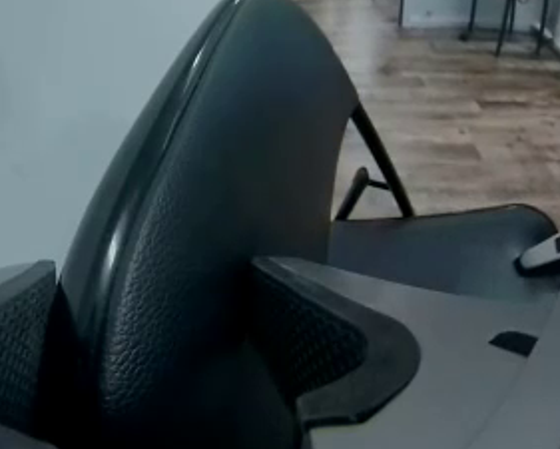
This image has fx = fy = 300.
1. Depth estimate for the spot at pixel column 54, row 206, please.
Approx. 27.7 centimeters
2. Depth estimate for the padded backrest at column 220, row 188, please.
Approx. 9.8 centimeters
3. Depth estimate for the spot at pixel column 367, row 104, please.
Approx. 137.3 centimeters
4. Depth estimate for the spot at pixel column 232, row 138, please.
Approx. 9.8 centimeters
5. Depth estimate for the spot at pixel column 44, row 104, please.
Approx. 22.8 centimeters
6. Depth estimate for the spot at pixel column 393, row 54, please.
Approx. 160.5 centimeters
7. Is it more than 4 centimeters from the camera to the spot at pixel column 343, row 288?
Yes
8. Let me know the depth of the spot at pixel column 325, row 16.
Approx. 196.2 centimeters
